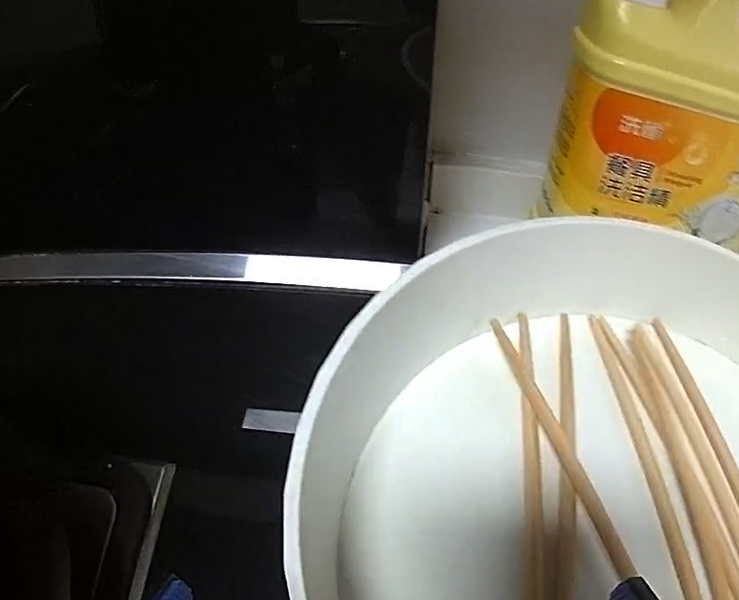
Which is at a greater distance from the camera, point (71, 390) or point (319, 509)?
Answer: Point (71, 390)
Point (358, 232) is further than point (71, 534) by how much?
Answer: ~10.1 centimeters
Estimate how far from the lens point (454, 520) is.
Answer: ~21.2 centimeters
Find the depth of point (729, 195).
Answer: ~25.9 centimeters
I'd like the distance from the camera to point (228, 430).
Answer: ~27.3 centimeters
